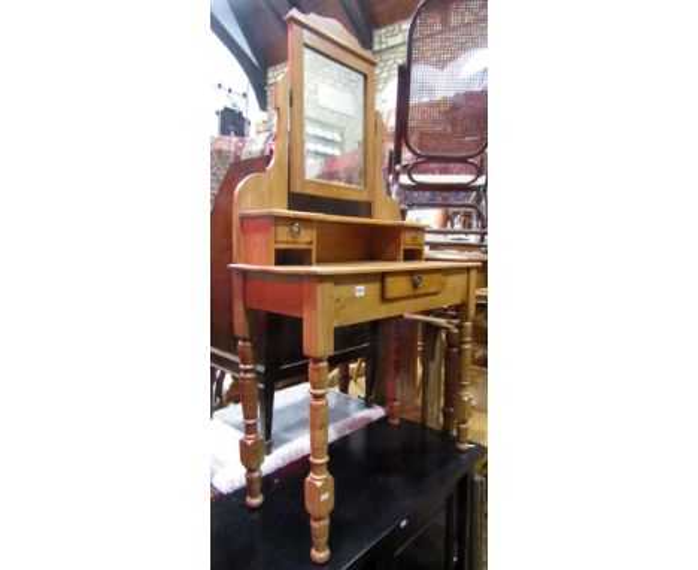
* **the mirror glass long side:** 0.45 meters
* **the mirror frame len:** 0.61 meters
* **physical length of the turned wooden foot near (x=319, y=464):** 0.54 meters
